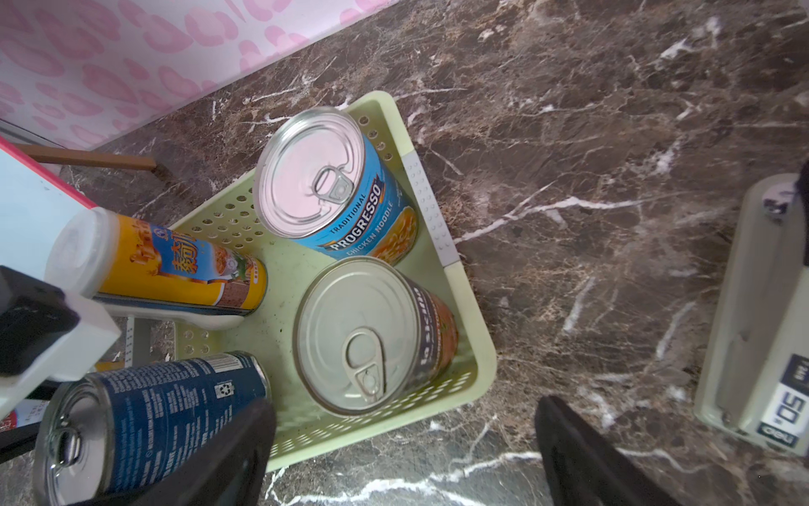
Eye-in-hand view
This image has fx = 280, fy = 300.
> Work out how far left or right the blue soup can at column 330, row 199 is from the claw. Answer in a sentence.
Laterally, the blue soup can at column 330, row 199 lies away from the gripper tips by 4.5 cm to the left.
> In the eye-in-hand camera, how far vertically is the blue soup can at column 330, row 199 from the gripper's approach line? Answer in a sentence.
In the gripper's frame, the blue soup can at column 330, row 199's up/down displacement from the approach line is 3.8 cm up.
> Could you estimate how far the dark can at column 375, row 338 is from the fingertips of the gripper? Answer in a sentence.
Measured at the fingertips, my distance to the dark can at column 375, row 338 is 5.0 cm.
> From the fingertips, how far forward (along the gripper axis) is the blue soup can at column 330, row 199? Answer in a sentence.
Ignoring sideways offset, the blue soup can at column 330, row 199 is ahead of the fingertips along the gripper's axis by 10.5 cm.
